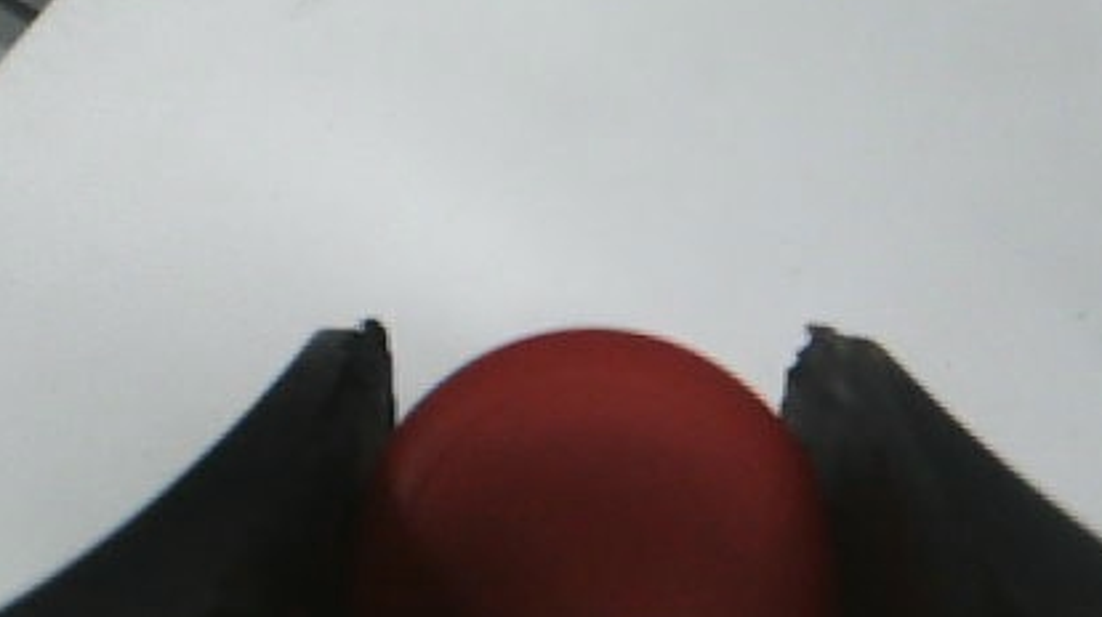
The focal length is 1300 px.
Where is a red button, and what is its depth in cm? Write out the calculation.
Position in the image: (597, 586)
Endpoints: (355, 574), (831, 574)
Size in pixels = 831 - 355 = 476 px
Actual size ~ 3.7 cm
Depth = focal length * actual size / size in pixels = 1300 * 3.7 / 476 = 10.1 cm
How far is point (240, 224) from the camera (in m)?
0.194
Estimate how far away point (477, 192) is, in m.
0.199
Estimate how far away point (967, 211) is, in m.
0.204
